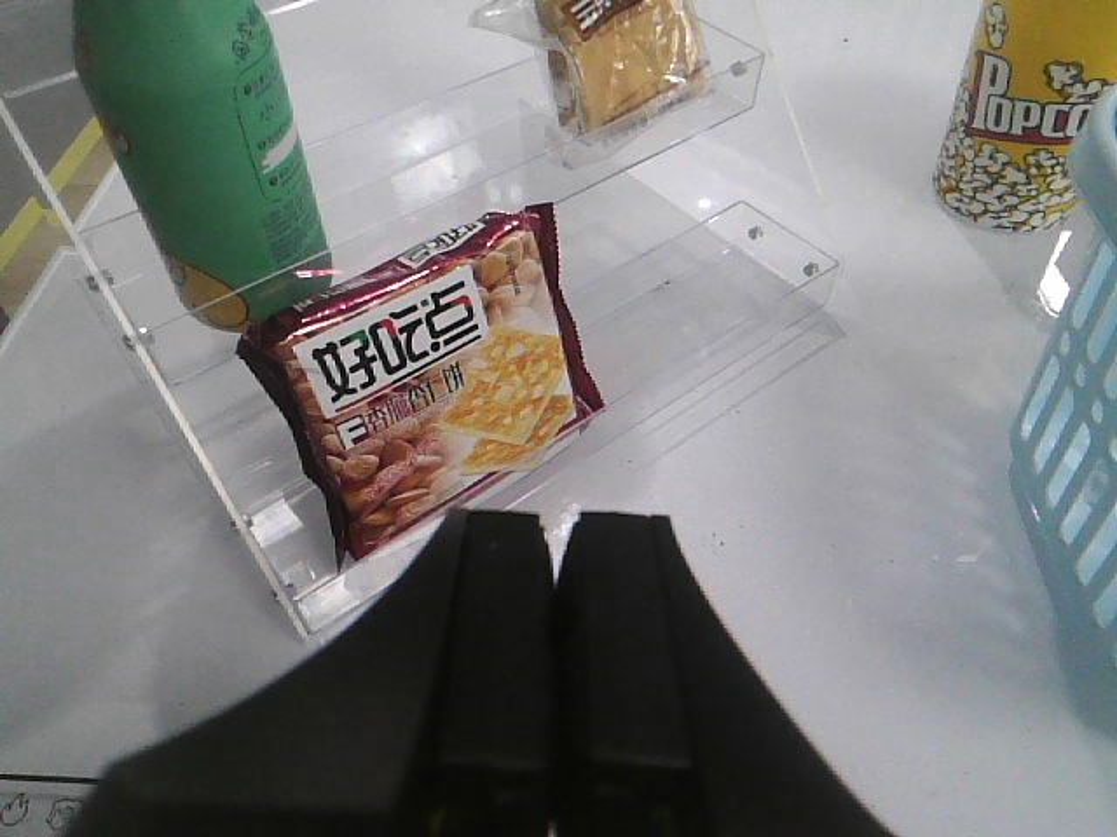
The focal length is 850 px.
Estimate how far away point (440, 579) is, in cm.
9.4
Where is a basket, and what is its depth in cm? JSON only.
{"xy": [1074, 473], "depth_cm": 36.3}
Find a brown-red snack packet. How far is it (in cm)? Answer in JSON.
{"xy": [428, 393], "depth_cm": 36.4}
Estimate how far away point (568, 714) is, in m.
0.082
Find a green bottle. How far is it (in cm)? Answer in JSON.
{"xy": [201, 142], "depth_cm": 29.7}
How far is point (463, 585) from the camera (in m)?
0.094
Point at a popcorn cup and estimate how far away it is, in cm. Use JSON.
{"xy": [1021, 122], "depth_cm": 49.9}
